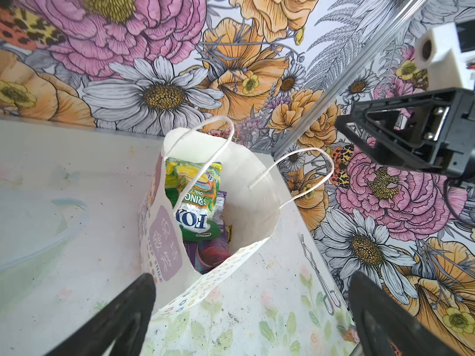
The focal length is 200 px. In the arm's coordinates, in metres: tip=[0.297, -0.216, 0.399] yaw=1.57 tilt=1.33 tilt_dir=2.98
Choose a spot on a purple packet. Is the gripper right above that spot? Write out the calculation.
Purple packet: at (212, 254)
Going straight down, the gripper lands: below the picture
Error right in the picture ~ 0.065 m
Error up in the picture ~ 0.119 m
Picture right, in the arm's axes = (cos(yaw), sin(yaw)) = (cos(1.57), sin(1.57)) = (0.001, 1.000)
Picture up, in the arm's axes = (-sin(yaw), cos(yaw)) = (-1.000, 0.001)
Move = error right * picture right + error up * picture up = 0.065 * (0.001, 1.000) + 0.119 * (-1.000, 0.001) = (-0.119, 0.065) m
Target = tip + move = (0.297, -0.216) + (-0.119, 0.065) = (0.178, -0.151) m
Distance to move = sqrt((-0.119)**2 + 0.065**2) = 0.136 m
Lined up (within 0.02 m)? 0.136 >= 0.02, so no
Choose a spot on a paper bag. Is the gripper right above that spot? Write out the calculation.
Paper bag: at (262, 190)
Going straight down, the gripper lands: below the picture
Error right in the picture ~ 0.116 m
Error up in the picture ~ 0.216 m
Picture right, in the arm's axes = (cos(yaw), sin(yaw)) = (cos(1.57), sin(1.57)) = (0.001, 1.000)
Picture up, in the arm's axes = (-sin(yaw), cos(yaw)) = (-1.000, 0.001)
Move = error right * picture right + error up * picture up = 0.116 * (0.001, 1.000) + 0.216 * (-1.000, 0.001) = (-0.216, 0.116) m
Target = tip + move = (0.297, -0.216) + (-0.216, 0.116) = (0.081, -0.100) m
Distance to move = sqrt((-0.216)**2 + 0.116**2) = 0.245 m
Lined up (within 0.02 m)? 0.245 >= 0.02, so no
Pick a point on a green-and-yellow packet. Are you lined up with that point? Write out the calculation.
Green-and-yellow packet: at (202, 203)
Going straight down, the gripper lands: below the picture
Error right in the picture ~ 0.016 m
Error up in the picture ~ 0.159 m
Picture right, in the arm's axes = (cos(yaw), sin(yaw)) = (cos(1.57), sin(1.57)) = (0.001, 1.000)
Picture up, in the arm's axes = (-sin(yaw), cos(yaw)) = (-1.000, 0.001)
Move = error right * picture right + error up * picture up = 0.016 * (0.001, 1.000) + 0.159 * (-1.000, 0.001) = (-0.159, 0.016) m
Target = tip + move = (0.297, -0.216) + (-0.159, 0.016) = (0.138, -0.200) m
Distance to move = sqrt((-0.159)**2 + 0.016**2) = 0.160 m
Lined up (within 0.02 m)? 0.160 >= 0.02, so no
